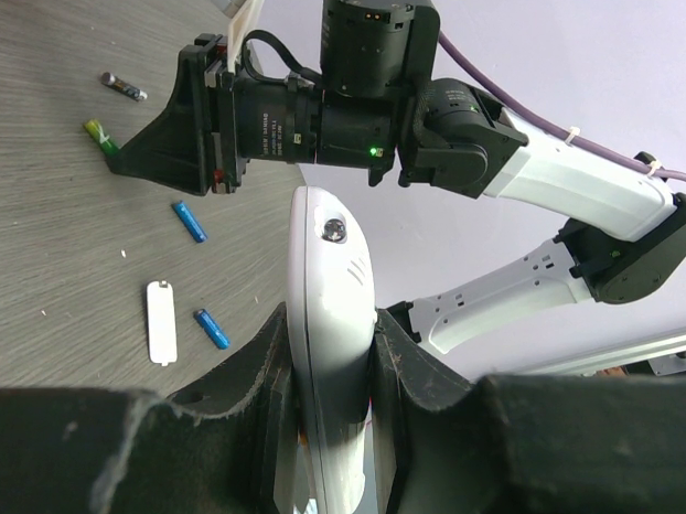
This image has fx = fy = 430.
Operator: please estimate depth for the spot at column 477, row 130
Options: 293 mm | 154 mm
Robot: 293 mm
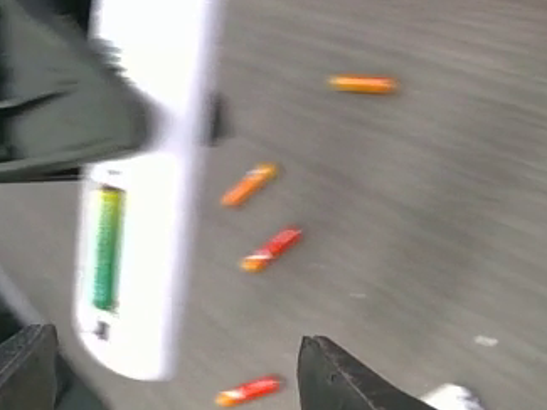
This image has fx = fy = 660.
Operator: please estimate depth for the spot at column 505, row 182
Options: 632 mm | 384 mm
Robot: 384 mm
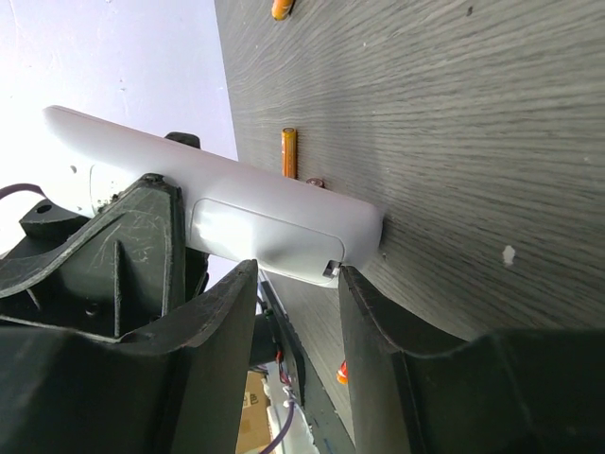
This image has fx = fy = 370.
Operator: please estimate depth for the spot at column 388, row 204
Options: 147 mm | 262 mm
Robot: 147 mm
